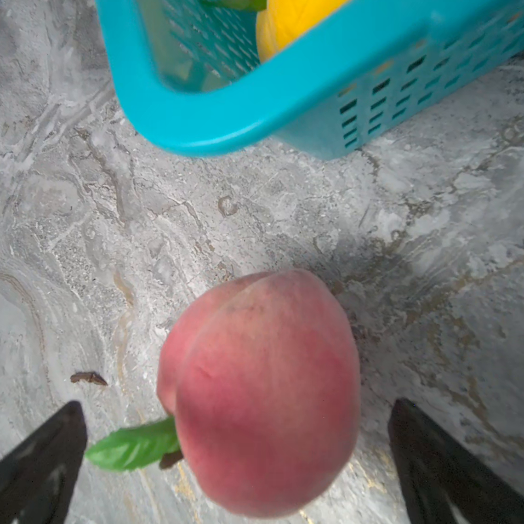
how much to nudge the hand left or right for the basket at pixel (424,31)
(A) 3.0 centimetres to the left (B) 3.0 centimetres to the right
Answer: B
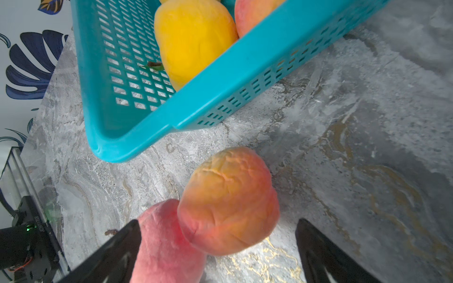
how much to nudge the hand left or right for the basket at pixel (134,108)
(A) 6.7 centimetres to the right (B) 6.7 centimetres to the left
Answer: B
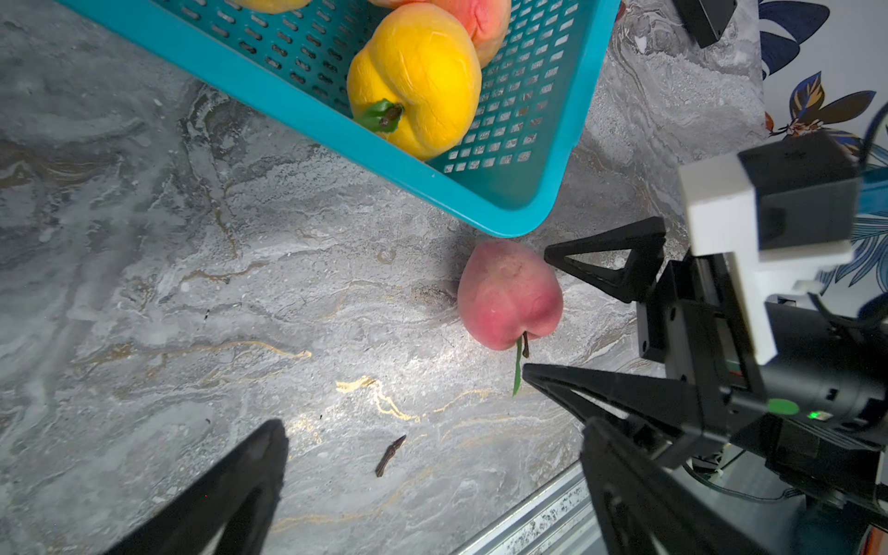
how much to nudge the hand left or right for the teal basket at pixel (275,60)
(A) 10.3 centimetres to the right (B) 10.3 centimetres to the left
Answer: B
